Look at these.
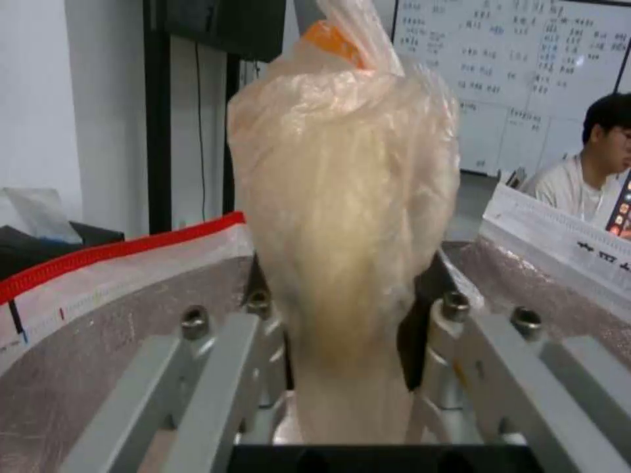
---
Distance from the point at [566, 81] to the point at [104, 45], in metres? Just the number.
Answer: 2.88
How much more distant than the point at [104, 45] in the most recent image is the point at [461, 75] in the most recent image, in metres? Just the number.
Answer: 1.68
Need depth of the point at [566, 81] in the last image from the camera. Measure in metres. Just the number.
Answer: 2.33
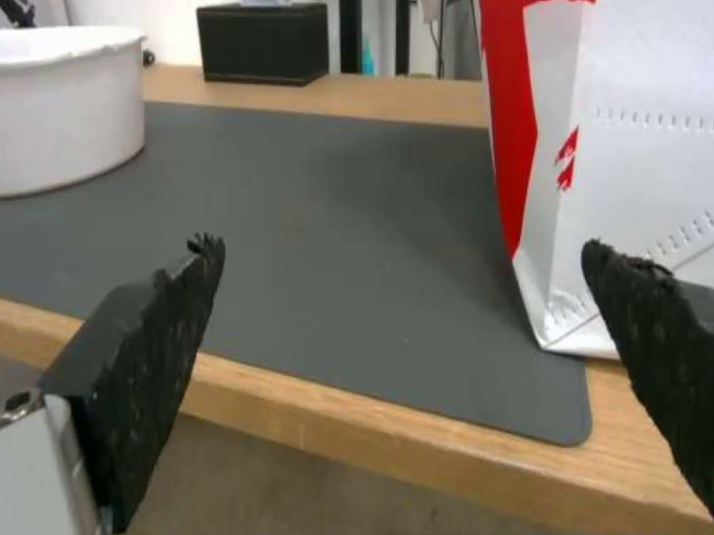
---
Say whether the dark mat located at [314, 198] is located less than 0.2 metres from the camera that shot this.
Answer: No.
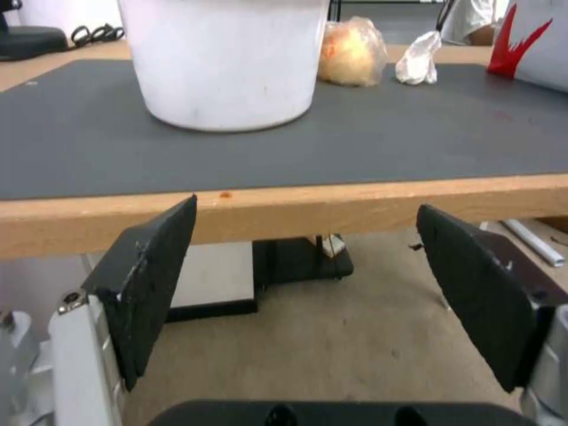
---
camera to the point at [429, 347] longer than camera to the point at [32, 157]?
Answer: Yes.
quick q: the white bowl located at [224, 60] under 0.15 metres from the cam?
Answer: No.
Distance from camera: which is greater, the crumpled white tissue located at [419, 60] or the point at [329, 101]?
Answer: crumpled white tissue located at [419, 60]
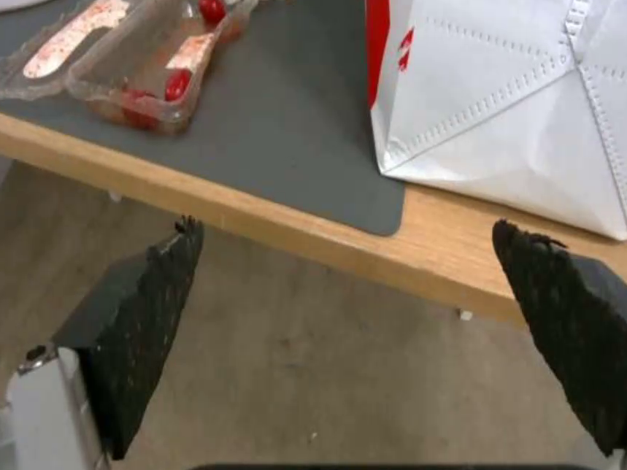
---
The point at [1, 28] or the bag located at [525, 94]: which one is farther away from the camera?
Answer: point at [1, 28]
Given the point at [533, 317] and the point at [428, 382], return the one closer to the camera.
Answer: point at [533, 317]
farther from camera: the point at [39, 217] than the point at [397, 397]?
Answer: Yes.
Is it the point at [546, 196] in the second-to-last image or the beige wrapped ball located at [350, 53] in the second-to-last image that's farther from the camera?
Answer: beige wrapped ball located at [350, 53] in the second-to-last image
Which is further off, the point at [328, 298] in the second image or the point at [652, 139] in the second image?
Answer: point at [328, 298] in the second image
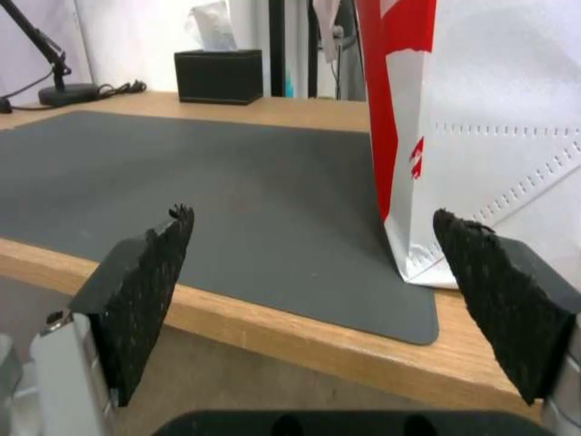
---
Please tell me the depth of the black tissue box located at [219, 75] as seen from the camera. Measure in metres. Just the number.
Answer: 0.75
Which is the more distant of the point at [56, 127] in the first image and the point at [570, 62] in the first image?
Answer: point at [570, 62] in the first image
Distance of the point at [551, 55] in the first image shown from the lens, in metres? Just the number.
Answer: 2.28
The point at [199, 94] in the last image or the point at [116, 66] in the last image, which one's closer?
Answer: point at [199, 94] in the last image
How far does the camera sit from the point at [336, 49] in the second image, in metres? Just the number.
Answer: 1.01
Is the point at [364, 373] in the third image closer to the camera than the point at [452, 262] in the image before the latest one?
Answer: No.
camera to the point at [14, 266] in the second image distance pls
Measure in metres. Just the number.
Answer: 0.33
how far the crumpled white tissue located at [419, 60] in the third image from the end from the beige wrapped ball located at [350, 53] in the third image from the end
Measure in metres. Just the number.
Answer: 0.12
